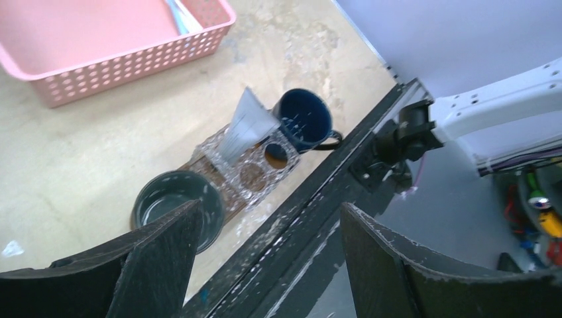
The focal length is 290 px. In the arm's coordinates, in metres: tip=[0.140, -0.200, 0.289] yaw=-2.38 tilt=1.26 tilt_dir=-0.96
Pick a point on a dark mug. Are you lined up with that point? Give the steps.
Dark mug: at (301, 112)
Spot straight below the gripper: (187, 249)
Error right in the picture ≈ 0.141 m
Error up in the picture ≈ 0.213 m
Picture right, in the arm's axes = (cos(yaw), sin(yaw)) = (cos(-2.38), sin(-2.38)) = (-0.724, -0.690)
Picture up, in the arm's axes = (-sin(yaw), cos(yaw)) = (0.690, -0.724)
Move = error right * picture right + error up * picture up = 0.141 * (-0.724, -0.690) + 0.213 * (0.690, -0.724) = (0.045, -0.252) m
New position = tip + move = (0.140, -0.200) + (0.045, -0.252) = (0.185, -0.452) m
Distance to move = sqrt(0.045^2 + (-0.252)^2) = 0.256 m
Lined up (within 0.02 m)? 0.256 >= 0.02, so no
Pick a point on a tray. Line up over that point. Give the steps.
Tray: at (81, 46)
Spot straight below the gripper: (187, 249)
Error right in the picture ≈ -0.183 m
Error up in the picture ≈ 0.270 m
Picture right, in the arm's axes = (cos(yaw), sin(yaw)) = (cos(-2.38), sin(-2.38)) = (-0.724, -0.690)
Picture up, in the arm's axes = (-sin(yaw), cos(yaw)) = (0.690, -0.724)
Move = error right * picture right + error up * picture up = -0.183 * (-0.724, -0.690) + 0.270 * (0.690, -0.724) = (0.319, -0.069) m
New position = tip + move = (0.140, -0.200) + (0.319, -0.069) = (0.459, -0.269) m
Distance to move = sqrt(0.319^2 + (-0.069)^2) = 0.326 m
Lined up before moving (within 0.02 m)? 0.326 >= 0.02, so no
